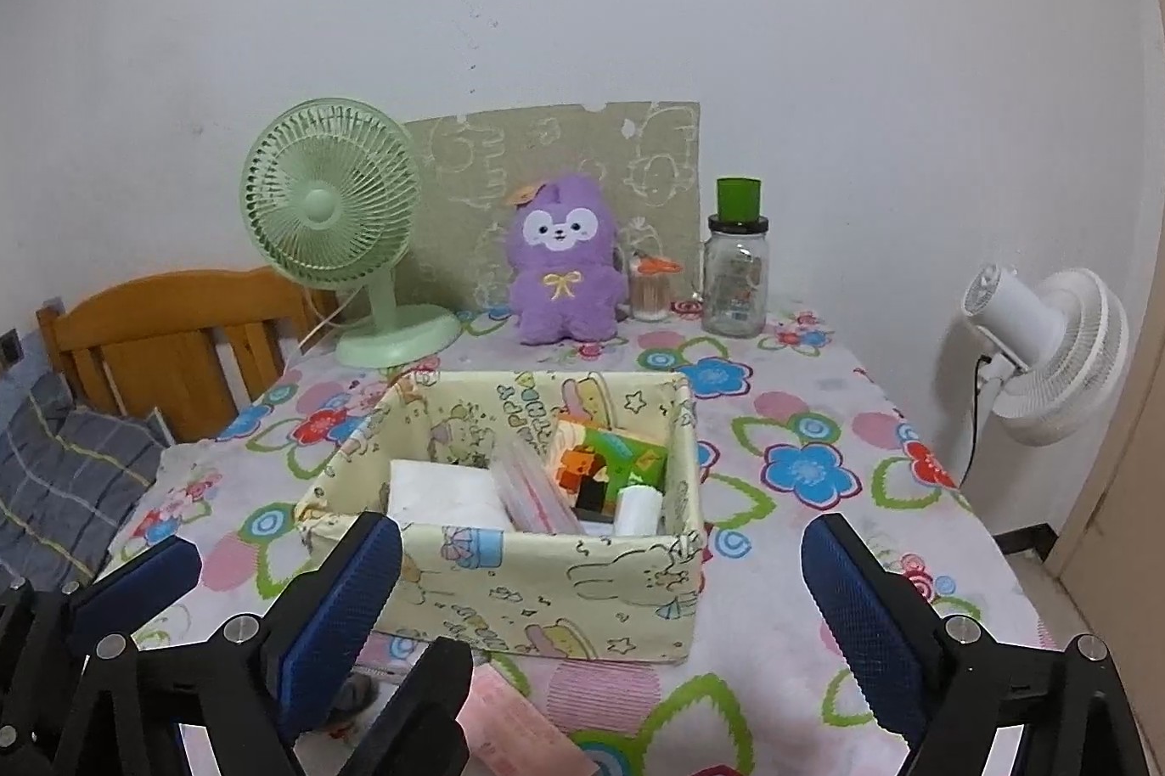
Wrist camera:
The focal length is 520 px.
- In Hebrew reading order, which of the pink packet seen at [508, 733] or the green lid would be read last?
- the pink packet
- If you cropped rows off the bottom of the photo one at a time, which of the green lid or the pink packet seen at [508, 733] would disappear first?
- the pink packet
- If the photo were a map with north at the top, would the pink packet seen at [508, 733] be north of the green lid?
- no
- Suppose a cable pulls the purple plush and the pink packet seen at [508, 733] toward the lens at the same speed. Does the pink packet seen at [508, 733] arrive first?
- yes
